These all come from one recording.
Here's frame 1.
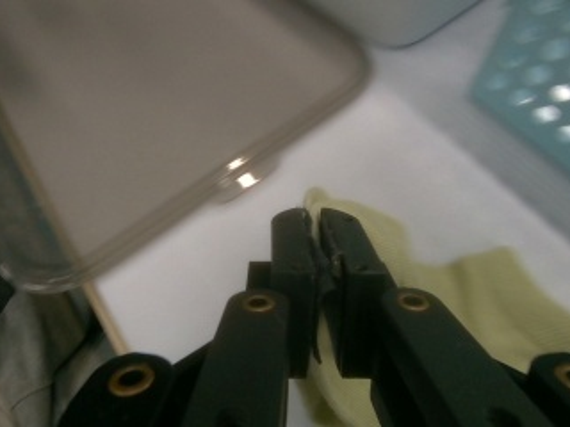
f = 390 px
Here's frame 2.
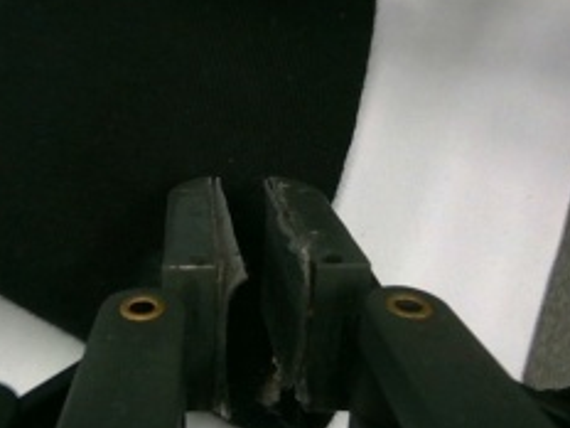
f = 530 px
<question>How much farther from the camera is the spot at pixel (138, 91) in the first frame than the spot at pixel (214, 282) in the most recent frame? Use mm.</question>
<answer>156 millimeters</answer>
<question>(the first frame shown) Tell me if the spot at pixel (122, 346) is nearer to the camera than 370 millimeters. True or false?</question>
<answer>true</answer>
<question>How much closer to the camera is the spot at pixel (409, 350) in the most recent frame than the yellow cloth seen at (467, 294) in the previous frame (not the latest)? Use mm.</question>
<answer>114 millimeters</answer>
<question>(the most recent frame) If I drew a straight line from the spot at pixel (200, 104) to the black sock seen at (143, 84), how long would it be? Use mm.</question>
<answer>around 13 millimeters</answer>
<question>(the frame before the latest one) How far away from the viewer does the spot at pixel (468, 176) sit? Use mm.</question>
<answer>around 210 millimeters</answer>
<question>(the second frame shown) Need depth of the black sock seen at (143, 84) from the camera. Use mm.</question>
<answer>around 111 millimeters</answer>
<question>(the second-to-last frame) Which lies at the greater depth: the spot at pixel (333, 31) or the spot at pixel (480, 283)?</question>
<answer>the spot at pixel (333, 31)</answer>
